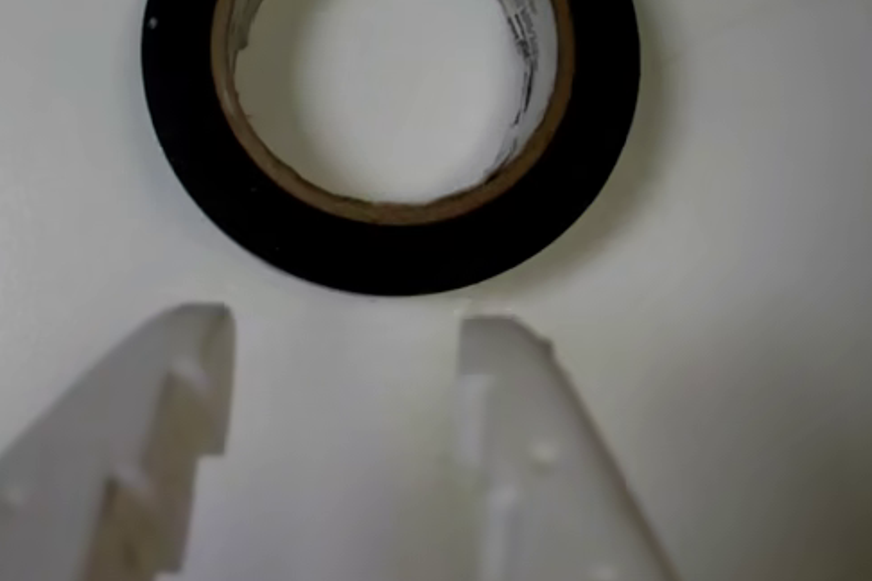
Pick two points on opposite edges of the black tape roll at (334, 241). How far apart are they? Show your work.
Real size ≈ 19.7 cm
Opposite edges: (142, 55), (637, 55)
Apparent size = 637 - 142 = 495 px
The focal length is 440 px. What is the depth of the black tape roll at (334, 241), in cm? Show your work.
Distance = focal length * real size / apparent size = 440 * 19.7 / 495 = 17.5 cm
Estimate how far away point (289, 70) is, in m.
0.194
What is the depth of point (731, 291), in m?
0.189
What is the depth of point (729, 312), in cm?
18.8
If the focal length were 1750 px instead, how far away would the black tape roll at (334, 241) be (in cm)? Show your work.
Distance = focal length * real size / apparent size = 1750 * 19.7 / 495 = 69.6 cm
